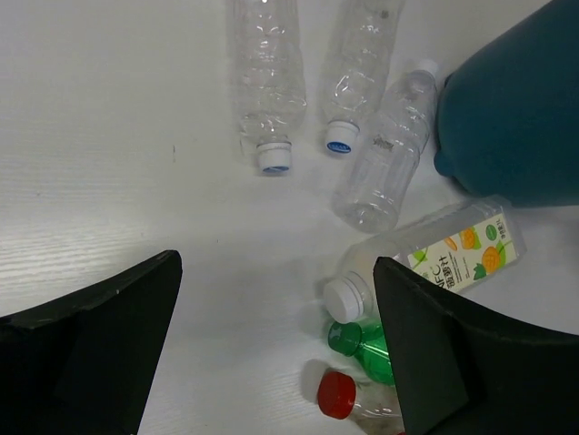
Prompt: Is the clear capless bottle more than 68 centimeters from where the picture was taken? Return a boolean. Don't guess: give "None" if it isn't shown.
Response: None

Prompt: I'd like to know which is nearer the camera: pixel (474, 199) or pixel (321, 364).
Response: pixel (321, 364)

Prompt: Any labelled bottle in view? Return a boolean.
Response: true

